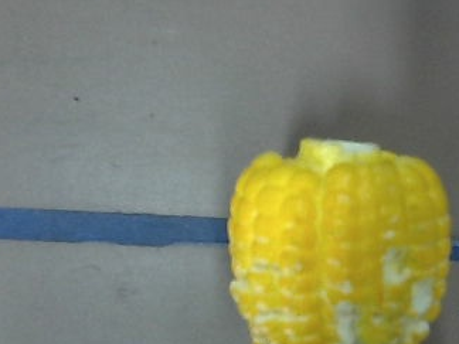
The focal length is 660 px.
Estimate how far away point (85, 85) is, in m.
0.201
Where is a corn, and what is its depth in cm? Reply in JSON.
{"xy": [340, 245], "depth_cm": 13.1}
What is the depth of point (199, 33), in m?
0.200
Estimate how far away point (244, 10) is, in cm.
19.9
